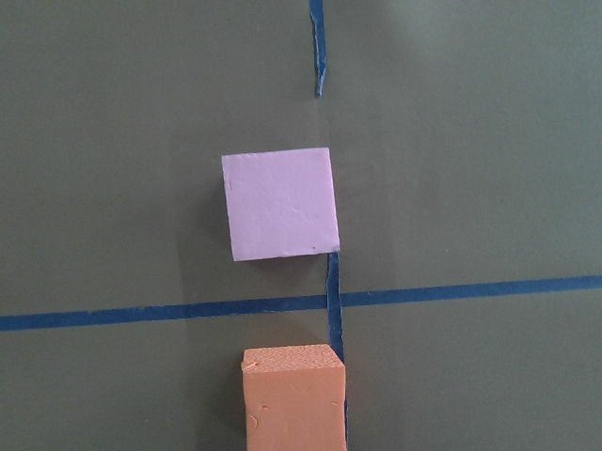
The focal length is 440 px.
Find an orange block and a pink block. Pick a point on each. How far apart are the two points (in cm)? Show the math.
Orange block: at (293, 384), depth ≈ 24.6 cm
Pink block: at (278, 192), depth ≈ 24.9 cm
Difference in the image plane ≈ 10.9 cm
Depth difference = 24.9 − 24.6 = 0.3 cm
Straight-line distance = √(difference in the image plane² + depth difference²) = √(10.9² + 0.3²) = 10.9 cm
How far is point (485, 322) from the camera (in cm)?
32.2
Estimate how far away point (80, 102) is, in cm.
29.6
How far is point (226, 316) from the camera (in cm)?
30.2
